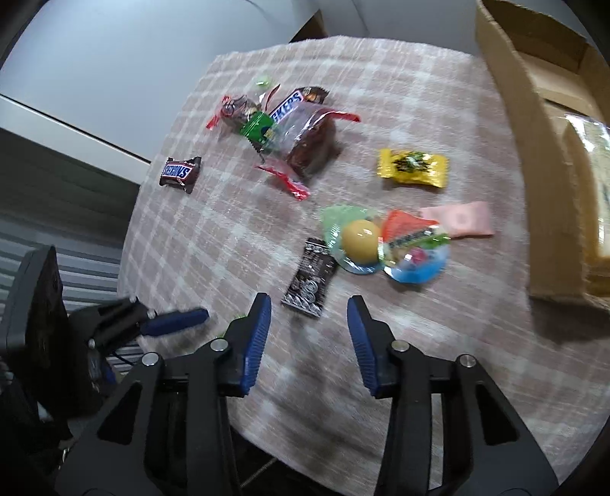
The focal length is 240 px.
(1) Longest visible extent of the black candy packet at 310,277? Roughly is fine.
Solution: Roughly 2 inches at its longest.
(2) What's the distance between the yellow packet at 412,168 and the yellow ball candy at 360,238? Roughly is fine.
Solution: Approximately 2 inches.
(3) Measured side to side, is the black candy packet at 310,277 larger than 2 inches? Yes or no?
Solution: no
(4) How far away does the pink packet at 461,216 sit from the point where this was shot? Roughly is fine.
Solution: Around 5 inches.
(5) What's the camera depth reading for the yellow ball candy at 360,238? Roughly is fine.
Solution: 5 inches or so.
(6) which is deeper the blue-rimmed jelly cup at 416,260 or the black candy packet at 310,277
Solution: It's the black candy packet.
